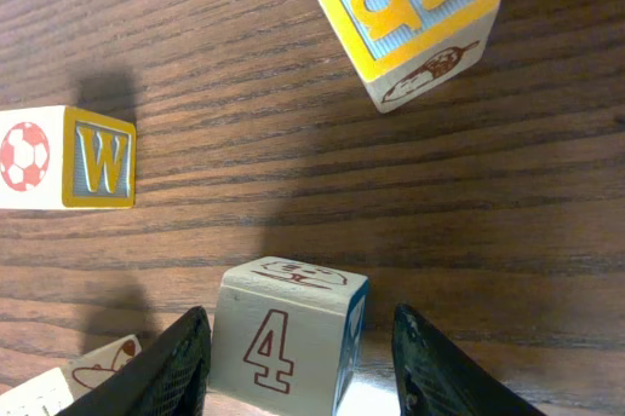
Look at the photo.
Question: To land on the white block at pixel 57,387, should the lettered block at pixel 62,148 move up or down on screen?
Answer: down

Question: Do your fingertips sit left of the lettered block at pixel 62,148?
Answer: No

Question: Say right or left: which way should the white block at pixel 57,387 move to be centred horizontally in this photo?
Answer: right

